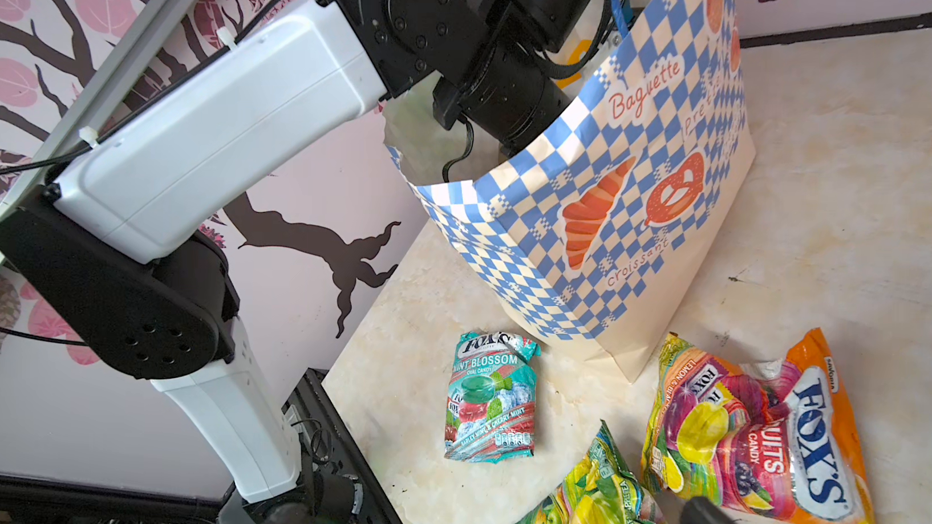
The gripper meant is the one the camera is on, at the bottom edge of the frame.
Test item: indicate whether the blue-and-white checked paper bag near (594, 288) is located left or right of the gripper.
right
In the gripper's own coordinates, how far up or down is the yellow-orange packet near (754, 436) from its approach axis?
112 millimeters down
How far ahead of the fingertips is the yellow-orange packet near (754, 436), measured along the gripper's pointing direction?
136 millimeters
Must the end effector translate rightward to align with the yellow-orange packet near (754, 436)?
yes
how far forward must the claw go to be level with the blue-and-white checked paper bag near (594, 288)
193 millimeters
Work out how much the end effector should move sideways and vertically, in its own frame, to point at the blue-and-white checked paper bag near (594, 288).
77 millimeters to the right, then 32 millimeters down
